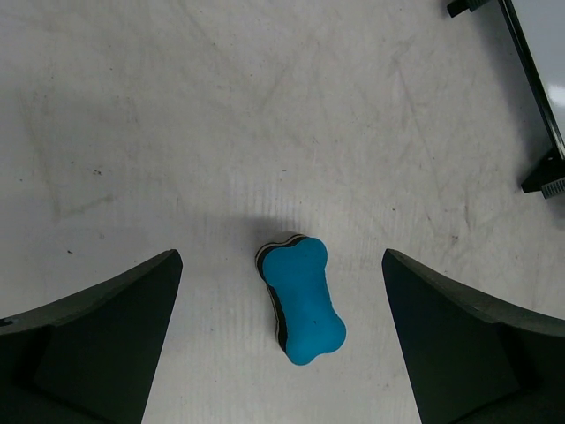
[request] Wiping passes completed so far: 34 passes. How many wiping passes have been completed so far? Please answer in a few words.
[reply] 34 passes
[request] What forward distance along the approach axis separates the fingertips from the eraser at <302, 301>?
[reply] Approximately 0.3 inches.
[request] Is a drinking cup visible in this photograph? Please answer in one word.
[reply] No
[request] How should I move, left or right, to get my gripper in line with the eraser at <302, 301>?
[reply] Right.
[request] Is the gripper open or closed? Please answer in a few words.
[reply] The gripper is open.
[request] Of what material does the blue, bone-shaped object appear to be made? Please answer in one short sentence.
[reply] It appears to be made of a soft material such as foam.
